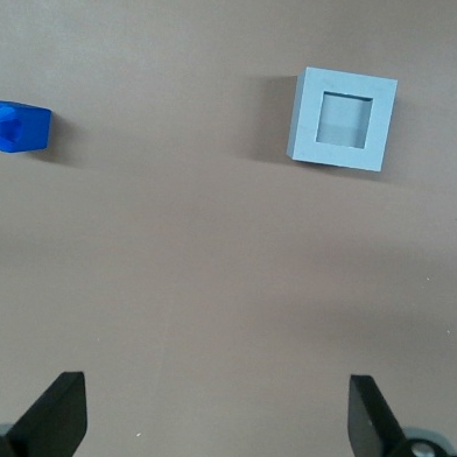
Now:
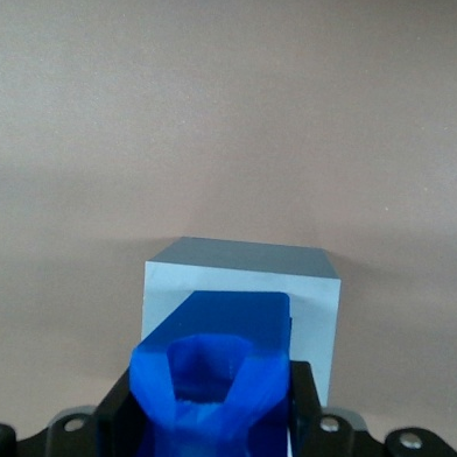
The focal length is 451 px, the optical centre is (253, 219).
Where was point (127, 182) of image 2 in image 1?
[268, 41]
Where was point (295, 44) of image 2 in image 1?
out of view
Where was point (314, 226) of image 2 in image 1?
[369, 72]
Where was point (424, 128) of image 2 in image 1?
[432, 20]
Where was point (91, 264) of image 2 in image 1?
[243, 88]
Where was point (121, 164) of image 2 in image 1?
[266, 30]
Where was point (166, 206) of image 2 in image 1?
[289, 56]
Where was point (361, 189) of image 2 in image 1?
[396, 53]
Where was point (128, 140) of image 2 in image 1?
[271, 16]
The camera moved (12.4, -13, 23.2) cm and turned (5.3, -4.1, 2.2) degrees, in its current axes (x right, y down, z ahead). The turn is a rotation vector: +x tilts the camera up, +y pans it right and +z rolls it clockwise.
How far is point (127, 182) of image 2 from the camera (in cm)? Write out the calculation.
Match in image 1: (268, 41)
Lens distortion: small
Without the rotation = (268, 41) rotated by (-5.3, 4.1, -2.2) degrees = (294, 86)
Disparity in x = 294 − 127 = 167 px
Pixels from centre = 294 − 253 = 41 px
Depth = (focal length × move right − pixels from centre × move ahead) ÷ disparity = (451 × 12.4 − 41 × 23.2) ÷ 167 = (5592.4 − 951.2) ÷ 167 = 4641.2 ÷ 167 = 27.8 cm
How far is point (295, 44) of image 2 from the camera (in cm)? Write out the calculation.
Match in image 1: out of view, so can't triangulate
Depth ≈ 26.7 cm
